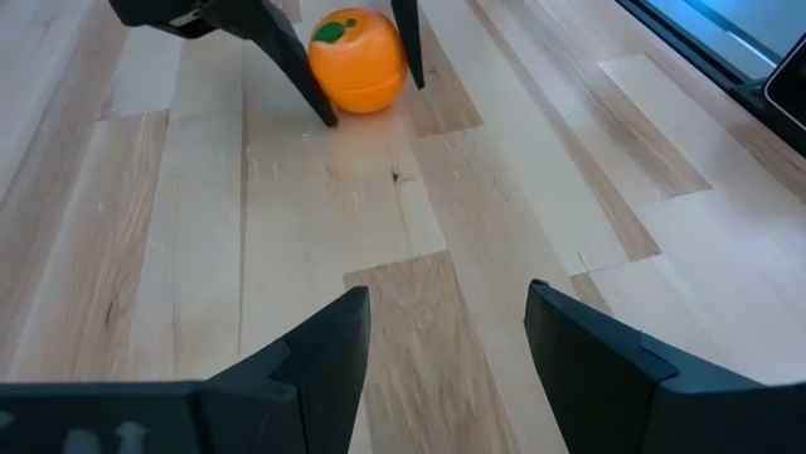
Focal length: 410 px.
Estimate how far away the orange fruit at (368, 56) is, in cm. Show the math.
Physical size ≈ 4.7 cm
Edge pixels: (315, 75), (401, 46)
Size in the image = √((401 − 315)² + (75 − 46)²) = 91 px
Distance = focal length × physical size / size in the image = 410 × 4.7 / 91 = 21.2 cm
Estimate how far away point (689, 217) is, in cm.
18.9
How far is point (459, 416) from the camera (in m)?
0.14
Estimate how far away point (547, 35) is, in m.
0.29
